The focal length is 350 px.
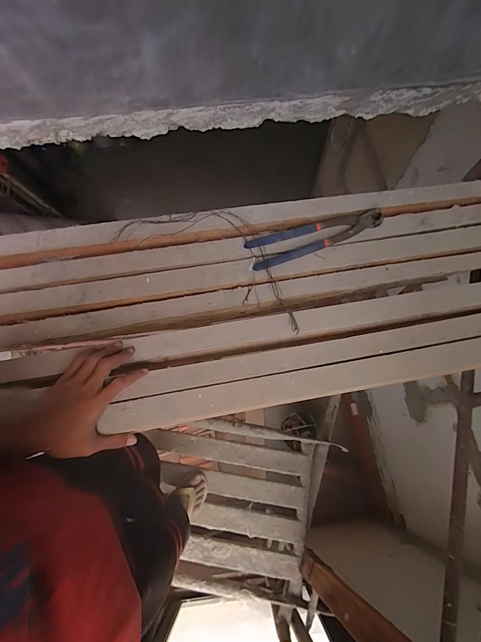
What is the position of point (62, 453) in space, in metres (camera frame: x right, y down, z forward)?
(-0.208, 0.155, 0.405)

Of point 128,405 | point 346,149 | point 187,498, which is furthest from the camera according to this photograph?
point 346,149

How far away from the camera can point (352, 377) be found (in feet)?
1.523

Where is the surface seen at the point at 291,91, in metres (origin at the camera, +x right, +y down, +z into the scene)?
(0.090, -0.406, 0.613)

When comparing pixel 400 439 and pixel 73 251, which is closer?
pixel 73 251

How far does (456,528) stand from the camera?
55.2cm

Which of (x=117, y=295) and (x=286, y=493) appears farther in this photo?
(x=286, y=493)

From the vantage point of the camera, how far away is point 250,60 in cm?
55.8

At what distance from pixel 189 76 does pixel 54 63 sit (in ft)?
0.673

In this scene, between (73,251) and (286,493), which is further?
(286,493)

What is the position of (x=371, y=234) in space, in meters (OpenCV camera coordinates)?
(0.213, -0.140, 0.561)

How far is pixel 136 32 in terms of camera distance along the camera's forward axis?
1.658 ft

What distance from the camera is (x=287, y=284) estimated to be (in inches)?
21.43

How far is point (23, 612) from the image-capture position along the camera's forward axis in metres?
0.254

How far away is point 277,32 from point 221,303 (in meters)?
0.422

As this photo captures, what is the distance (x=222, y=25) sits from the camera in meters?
0.513

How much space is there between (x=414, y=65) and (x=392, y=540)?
2.318 m

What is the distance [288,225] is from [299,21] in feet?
0.974

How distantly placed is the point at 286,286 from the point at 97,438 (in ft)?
1.106

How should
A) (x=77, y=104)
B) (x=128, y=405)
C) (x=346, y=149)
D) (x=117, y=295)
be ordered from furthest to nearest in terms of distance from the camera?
(x=346, y=149)
(x=77, y=104)
(x=117, y=295)
(x=128, y=405)

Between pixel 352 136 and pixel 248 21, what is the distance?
6.148ft

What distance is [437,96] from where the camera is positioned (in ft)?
2.168

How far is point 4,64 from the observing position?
517 millimetres
